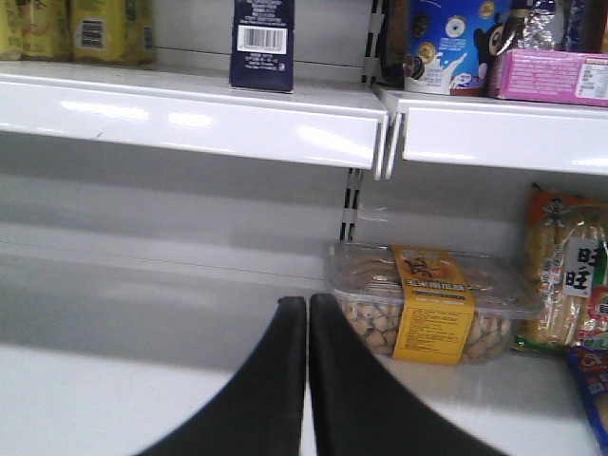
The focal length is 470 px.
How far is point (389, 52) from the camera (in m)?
0.493
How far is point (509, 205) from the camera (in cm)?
61.3
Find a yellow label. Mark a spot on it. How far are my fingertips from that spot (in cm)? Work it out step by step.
Where the fingertips would meet: pixel (303, 329), depth ~ 12.0 cm
Yellow label: pixel (438, 313), depth ~ 49.1 cm
Ahead = object depth - fingertip depth = 49.1 - 12.0 = 37.1 cm
Right of the fingertips ~ 14.1 cm
Down from the fingertips ~ 7.5 cm
Distance = sqrt(ahead**2 + right**2 + down**2) = sqrt(37.1**2 + 14.1**2 + 7.5**2) = 40.4 cm
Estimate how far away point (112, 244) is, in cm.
69.3
